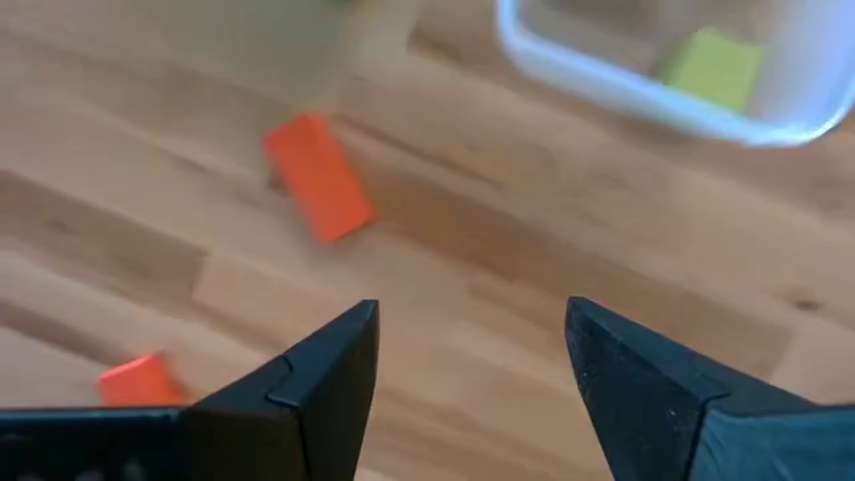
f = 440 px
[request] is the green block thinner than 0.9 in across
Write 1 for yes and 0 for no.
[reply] 0
